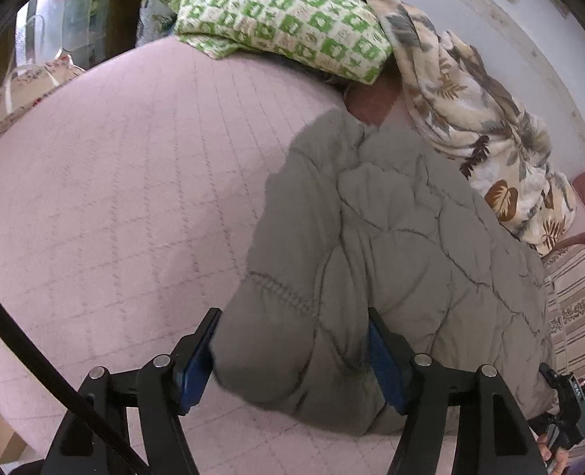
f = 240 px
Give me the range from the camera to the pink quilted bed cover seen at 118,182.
Roughly 193 millimeters.

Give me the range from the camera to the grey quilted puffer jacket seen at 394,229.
Roughly 162 millimeters.

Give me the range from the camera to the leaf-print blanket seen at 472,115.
Roughly 398 millimeters.

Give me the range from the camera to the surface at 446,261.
Roughly 155 millimeters.

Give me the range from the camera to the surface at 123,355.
Roughly 126 millimeters.

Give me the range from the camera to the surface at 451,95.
Roughly 407 millimeters.

